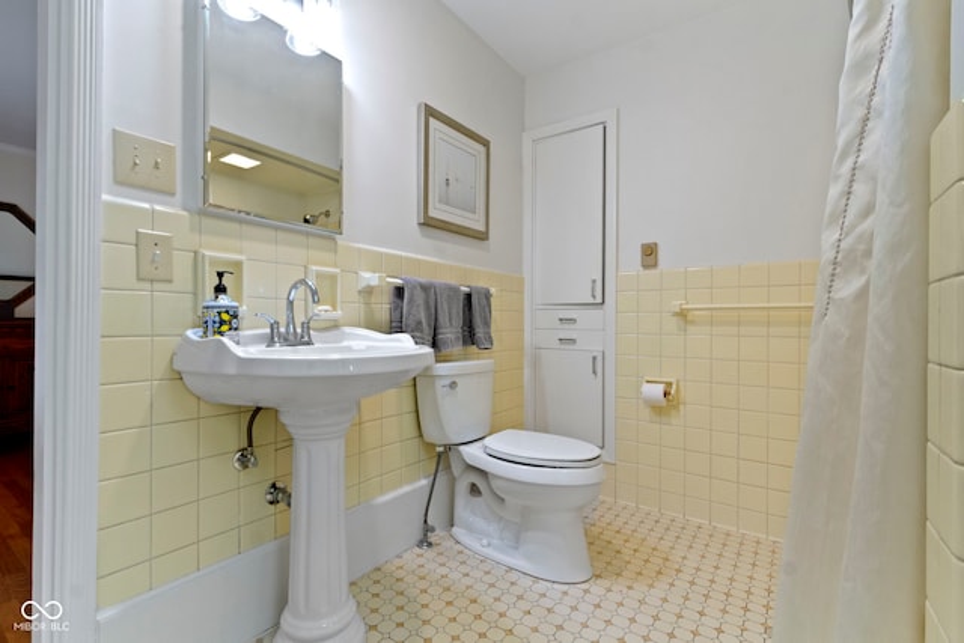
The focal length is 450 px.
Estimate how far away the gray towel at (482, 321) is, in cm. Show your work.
Edges: (480, 286), (481, 349)
Physical span ≈ 27.5 cm
Span in the image = √((481 − 480)² + (349 − 286)²) = 63 px
Depth = focal length × physical span / span in the image = 450 × 27.5 / 63 = 196.4 cm
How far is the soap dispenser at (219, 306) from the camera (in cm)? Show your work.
Edges: (220, 270), (220, 336)
Physical span ≈ 16.4 cm
Span in the image = 336 − 270 = 66 px
Depth = focal length × physical span / span in the image = 450 × 16.4 / 66 = 111.8 cm
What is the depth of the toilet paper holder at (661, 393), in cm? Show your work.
Edges: (640, 392), (677, 392)
Physical span ≈ 16.6 cm
Span in the image = 677 − 640 = 37 px
Depth = focal length × physical span / span in the image = 450 × 16.6 / 37 = 201.9 cm
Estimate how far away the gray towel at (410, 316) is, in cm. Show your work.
Edges: (415, 278), (416, 343)
Physical span ≈ 23.7 cm
Span in the image = √((416 − 415)² + (343 − 278)²) = 65 px
Depth = focal length × physical span / span in the image = 450 × 23.7 / 65 = 164.1 cm
